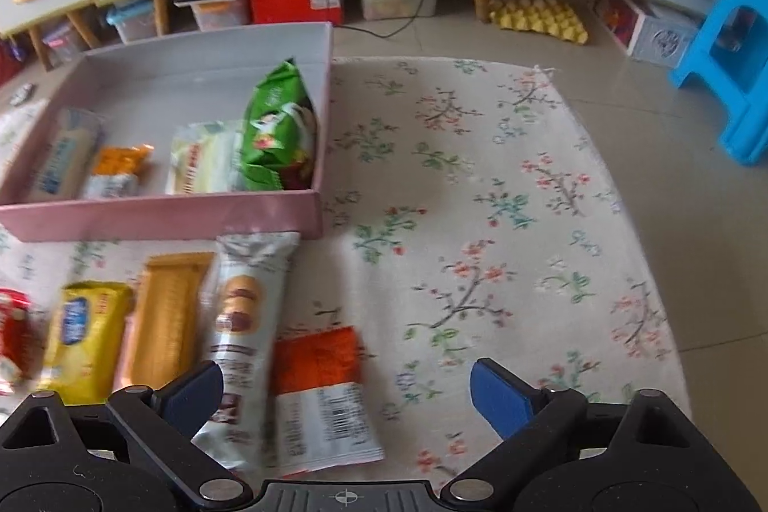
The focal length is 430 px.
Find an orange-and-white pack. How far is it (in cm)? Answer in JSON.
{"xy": [322, 400], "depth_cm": 19.3}
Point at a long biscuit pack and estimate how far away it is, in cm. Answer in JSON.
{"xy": [247, 320], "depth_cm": 20.0}
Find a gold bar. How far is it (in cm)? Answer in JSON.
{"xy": [170, 320], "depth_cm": 19.3}
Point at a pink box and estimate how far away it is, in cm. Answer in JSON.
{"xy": [147, 214], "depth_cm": 23.0}
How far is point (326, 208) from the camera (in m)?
0.263
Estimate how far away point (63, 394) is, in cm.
18.0
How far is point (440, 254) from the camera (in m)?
0.243
